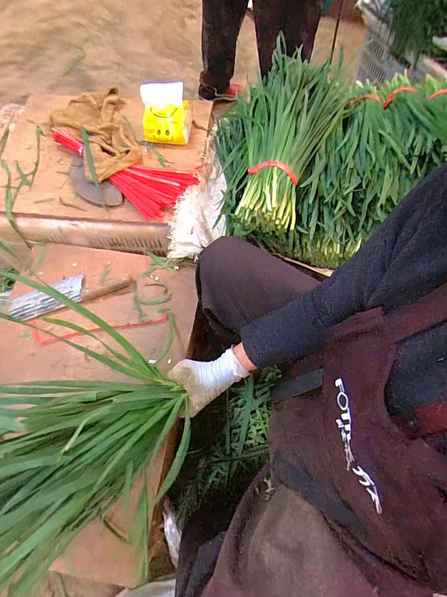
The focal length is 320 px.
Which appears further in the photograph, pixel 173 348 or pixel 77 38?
pixel 77 38

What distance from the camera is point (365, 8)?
1.044 metres

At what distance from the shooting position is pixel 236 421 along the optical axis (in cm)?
85.5

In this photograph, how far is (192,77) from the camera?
1614mm

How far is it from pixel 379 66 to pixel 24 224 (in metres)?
1.211

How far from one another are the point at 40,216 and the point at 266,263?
53.6 cm

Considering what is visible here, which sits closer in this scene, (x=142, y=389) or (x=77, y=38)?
(x=142, y=389)

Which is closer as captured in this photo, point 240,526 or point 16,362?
point 240,526

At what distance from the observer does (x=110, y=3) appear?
1511mm

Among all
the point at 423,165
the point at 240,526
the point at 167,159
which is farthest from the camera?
the point at 167,159

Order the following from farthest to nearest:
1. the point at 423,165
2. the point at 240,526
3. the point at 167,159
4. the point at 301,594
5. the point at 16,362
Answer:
the point at 167,159
the point at 16,362
the point at 423,165
the point at 240,526
the point at 301,594

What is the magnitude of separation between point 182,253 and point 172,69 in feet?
4.522

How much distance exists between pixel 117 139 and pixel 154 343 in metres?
0.512

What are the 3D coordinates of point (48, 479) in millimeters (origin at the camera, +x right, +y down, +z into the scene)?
(-211, 218, 382)

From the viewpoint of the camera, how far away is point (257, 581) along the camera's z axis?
413 mm

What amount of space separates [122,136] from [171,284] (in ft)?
1.301

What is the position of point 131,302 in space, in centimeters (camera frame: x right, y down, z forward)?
(-20.1, 1.0, 69.8)

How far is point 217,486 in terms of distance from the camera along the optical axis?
800mm

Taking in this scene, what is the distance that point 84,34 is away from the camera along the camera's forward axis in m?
1.563

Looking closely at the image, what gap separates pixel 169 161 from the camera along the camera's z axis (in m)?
0.788

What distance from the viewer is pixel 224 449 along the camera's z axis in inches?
32.75

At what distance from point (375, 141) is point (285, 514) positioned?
671 millimetres

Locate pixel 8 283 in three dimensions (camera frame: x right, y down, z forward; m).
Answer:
(-0.761, -0.054, 1.121)
